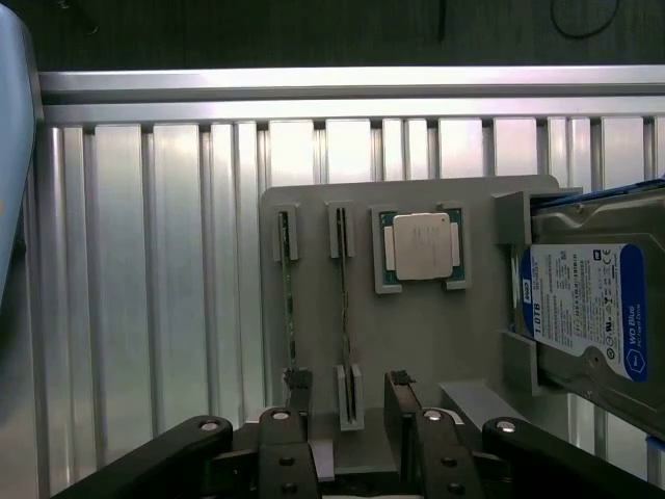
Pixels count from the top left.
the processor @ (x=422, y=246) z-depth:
26.7 centimetres.
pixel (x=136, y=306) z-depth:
28.2 centimetres.
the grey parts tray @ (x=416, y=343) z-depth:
28.2 centimetres.
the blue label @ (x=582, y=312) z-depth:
20.5 centimetres.
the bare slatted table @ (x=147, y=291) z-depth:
28.2 centimetres.
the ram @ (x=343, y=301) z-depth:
27.4 centimetres.
